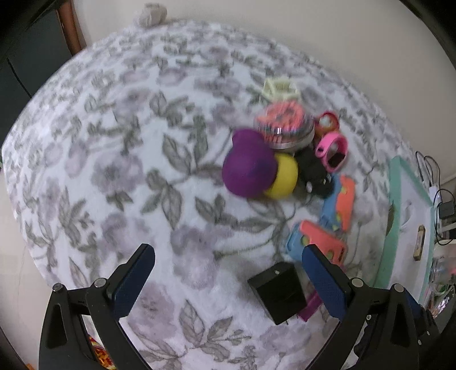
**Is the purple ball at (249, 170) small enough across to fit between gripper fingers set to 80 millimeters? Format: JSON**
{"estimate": true}

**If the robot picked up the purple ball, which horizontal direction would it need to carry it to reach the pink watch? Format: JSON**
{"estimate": "right"}

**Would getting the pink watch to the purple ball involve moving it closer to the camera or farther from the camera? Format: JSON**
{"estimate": "closer"}

